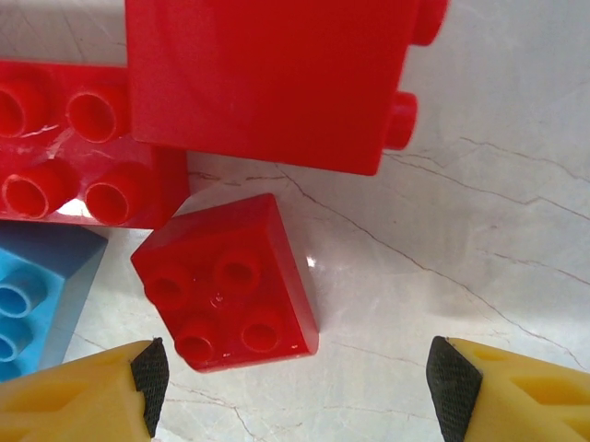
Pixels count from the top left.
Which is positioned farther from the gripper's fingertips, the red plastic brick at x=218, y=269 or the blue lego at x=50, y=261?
the blue lego

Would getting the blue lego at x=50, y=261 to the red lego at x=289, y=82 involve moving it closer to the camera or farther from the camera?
closer

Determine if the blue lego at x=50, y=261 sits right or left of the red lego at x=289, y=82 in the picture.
left

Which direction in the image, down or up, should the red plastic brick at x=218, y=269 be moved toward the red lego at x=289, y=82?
up

